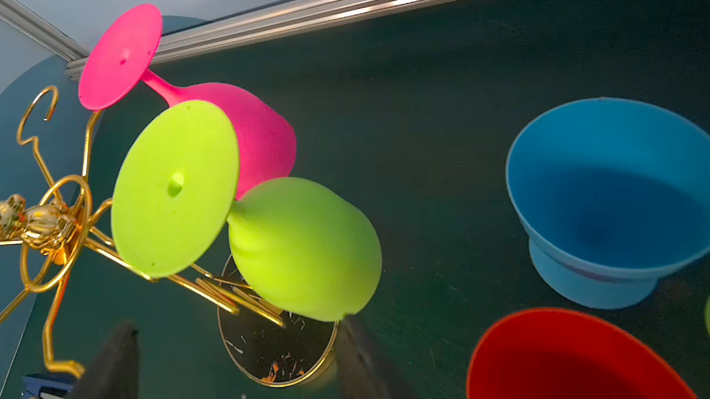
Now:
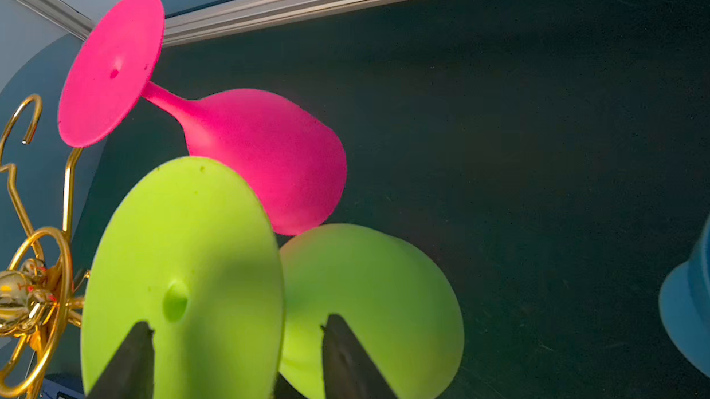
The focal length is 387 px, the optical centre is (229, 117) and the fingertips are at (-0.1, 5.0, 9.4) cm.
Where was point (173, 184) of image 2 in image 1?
[171, 116]
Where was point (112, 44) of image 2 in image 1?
[121, 41]
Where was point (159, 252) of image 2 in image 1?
[164, 159]
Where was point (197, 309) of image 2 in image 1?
[188, 191]
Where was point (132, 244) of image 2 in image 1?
[146, 155]
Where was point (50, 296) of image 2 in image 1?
[74, 220]
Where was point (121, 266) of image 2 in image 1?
[139, 168]
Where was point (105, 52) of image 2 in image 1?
[115, 47]
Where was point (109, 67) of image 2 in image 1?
[119, 57]
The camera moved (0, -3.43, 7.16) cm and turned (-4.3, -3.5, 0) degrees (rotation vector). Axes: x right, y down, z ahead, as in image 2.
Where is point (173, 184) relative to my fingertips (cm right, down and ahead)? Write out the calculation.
Same point in image 1: (171, 116)
Lens distortion: small
With the camera's turn undone = (171, 116) rotated by (4.3, 3.5, 0) degrees = (195, 87)
Disparity in y = 87 - 184 = -97 px
Pixels from centre = 87 - 117 = -30 px
Depth = (focal length · move down - pixels from centre · move ahead) / disparity = (387 · (-3.43) - (-30) · 7.16) / (-97) = (-1327.41 - (-214.8)) / (-97) = -1112.61 / (-97) = 11.5 cm
Right of the camera = (x - centre x) · depth / focal length = (173 - 229) · 11.5 / 387 = -1.7 cm
Down from the camera = (y - centre y) · depth / focal length = (184 - 117) · 11.5 / 387 = 2.0 cm
From the fingertips = (right, down, depth) - fingertips = (-1.7, 2.0, 11.5) - (-0.1, 5.0, 9.4) = (-1.6, -3.0, 2.1) cm
Between the fingers? no
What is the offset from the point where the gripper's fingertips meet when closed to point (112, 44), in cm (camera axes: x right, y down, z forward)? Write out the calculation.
Same point in image 1: (121, 41)
Lens distortion: small
With the camera's turn undone = (121, 41) rotated by (4.3, 3.5, 0) degrees = (144, 12)
Disparity in x = 144 - 112 = 32 px
Pixels from centre = 144 - 229 = -85 px
Depth = (focal length · move right - pixels from centre · move ahead) / disparity = (387 · 0 - (-85) · 7.16) / 32 = (0 - (-608.6)) / 32 = 608.6 / 32 = 19.0 cm
Right of the camera ≈ -5.7 cm
Down from the camera ≈ -3.3 cm
From the fingertips = (right, down, depth) - fingertips = (-5.7, -3.3, 19.0) - (-0.1, 5.0, 9.4) = (-5.6, -8.3, 9.6) cm
Between the fingers? no
